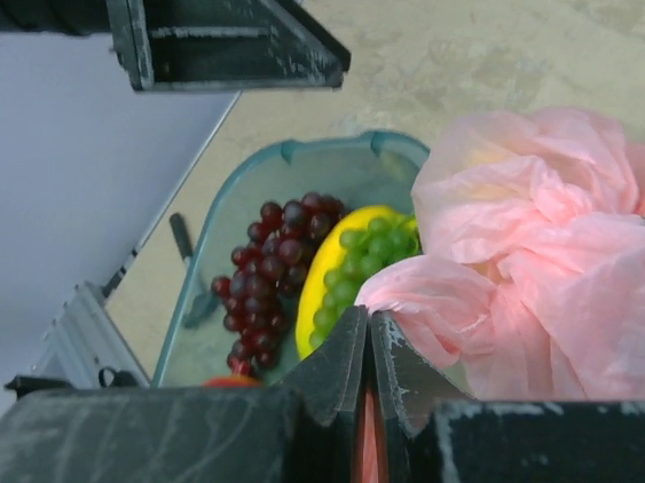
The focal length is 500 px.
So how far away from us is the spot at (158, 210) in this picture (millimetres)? 760
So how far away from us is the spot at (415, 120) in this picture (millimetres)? 480
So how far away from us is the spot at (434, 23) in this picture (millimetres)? 510
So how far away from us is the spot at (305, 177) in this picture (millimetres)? 459
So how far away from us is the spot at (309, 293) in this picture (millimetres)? 430
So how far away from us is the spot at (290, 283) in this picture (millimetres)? 451
